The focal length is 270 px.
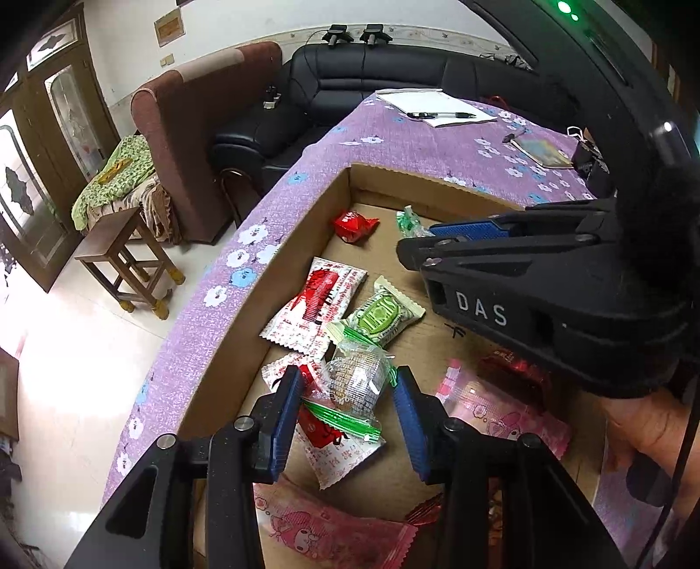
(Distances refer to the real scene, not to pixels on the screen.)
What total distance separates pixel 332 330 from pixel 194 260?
1371 millimetres

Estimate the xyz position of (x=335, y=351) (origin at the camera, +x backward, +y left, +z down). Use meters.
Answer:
(-0.130, 0.005, 0.025)

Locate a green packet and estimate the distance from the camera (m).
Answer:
(383, 313), 0.142 m

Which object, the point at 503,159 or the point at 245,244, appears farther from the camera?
the point at 503,159

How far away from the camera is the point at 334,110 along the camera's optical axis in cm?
109.8

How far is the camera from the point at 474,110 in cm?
39.8

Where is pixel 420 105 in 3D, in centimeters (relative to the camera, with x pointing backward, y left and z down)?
(-38.5, -13.8, -36.2)

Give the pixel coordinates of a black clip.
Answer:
[586,153]

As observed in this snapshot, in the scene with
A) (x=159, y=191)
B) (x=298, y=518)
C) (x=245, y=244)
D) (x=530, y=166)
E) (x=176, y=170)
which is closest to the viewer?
(x=298, y=518)

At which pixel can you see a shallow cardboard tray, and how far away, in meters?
(271, 280), 0.148 meters

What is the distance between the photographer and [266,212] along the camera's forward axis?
0.22m

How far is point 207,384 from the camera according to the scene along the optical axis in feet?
0.37

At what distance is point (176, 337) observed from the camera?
15.8 centimetres

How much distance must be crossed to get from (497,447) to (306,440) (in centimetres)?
8.5

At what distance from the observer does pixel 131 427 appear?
0.12 m

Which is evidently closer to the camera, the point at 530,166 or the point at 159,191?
the point at 530,166

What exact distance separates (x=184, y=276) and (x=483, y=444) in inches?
55.79

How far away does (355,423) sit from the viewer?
0.343 feet

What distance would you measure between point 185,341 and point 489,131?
51.9 cm

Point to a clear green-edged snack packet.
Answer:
[355, 381]

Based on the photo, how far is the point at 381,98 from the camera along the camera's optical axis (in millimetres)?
404
